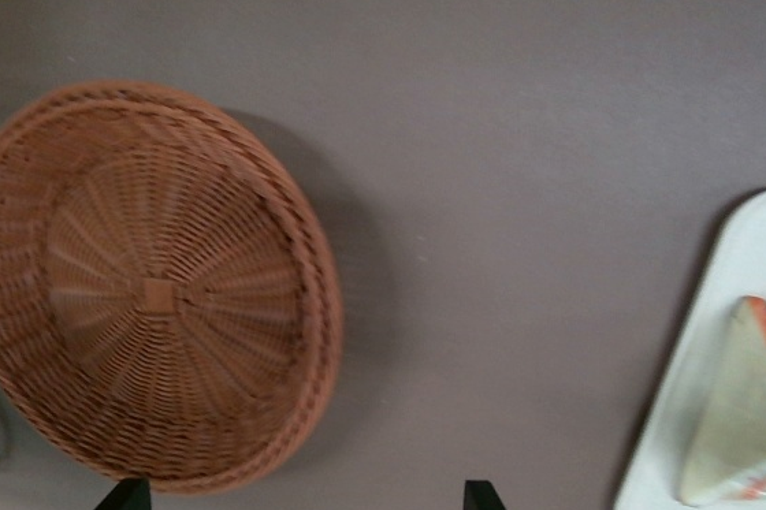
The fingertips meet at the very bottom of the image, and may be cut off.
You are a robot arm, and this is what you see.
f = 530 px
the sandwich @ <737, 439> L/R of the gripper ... right
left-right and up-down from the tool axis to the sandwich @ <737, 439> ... right: 24 centimetres and down: 5 centimetres
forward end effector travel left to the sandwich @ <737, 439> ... 14 centimetres
